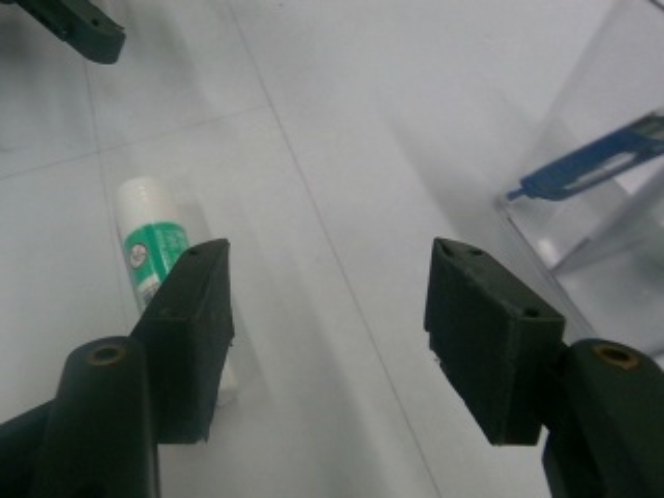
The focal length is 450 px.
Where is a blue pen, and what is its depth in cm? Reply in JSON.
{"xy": [633, 144], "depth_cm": 12.8}
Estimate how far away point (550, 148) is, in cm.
16.0
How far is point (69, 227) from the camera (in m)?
0.209
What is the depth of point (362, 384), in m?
0.169
